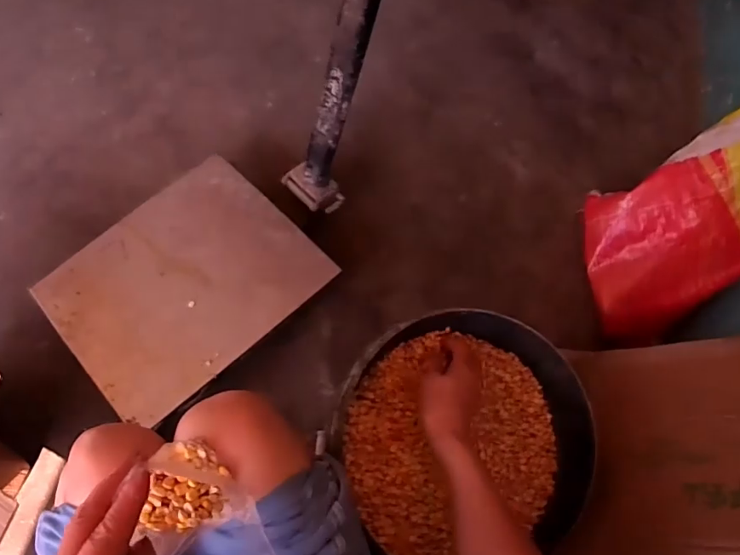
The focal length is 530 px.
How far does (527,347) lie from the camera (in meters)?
0.641

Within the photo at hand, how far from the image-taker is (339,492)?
404 mm

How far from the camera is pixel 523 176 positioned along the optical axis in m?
1.219

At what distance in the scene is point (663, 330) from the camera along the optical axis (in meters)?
0.986

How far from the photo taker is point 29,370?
722 mm

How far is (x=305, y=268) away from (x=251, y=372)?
0.675 feet

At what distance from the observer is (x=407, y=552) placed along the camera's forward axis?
0.539m

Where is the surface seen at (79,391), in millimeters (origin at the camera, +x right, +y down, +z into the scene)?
(-442, 181, 708)

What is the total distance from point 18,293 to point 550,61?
1.572 m

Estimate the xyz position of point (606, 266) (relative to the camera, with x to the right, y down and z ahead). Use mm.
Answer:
(530, -26, 1081)

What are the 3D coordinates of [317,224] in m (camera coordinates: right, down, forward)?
(-0.100, -0.102, 1.014)

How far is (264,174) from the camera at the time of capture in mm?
1060

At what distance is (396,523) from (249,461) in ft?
0.823

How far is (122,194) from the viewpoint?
38.68 inches

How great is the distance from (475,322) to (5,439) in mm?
766

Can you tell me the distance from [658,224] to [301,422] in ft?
2.808

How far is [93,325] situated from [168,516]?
19.73 inches

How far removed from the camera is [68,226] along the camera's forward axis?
36.19 inches
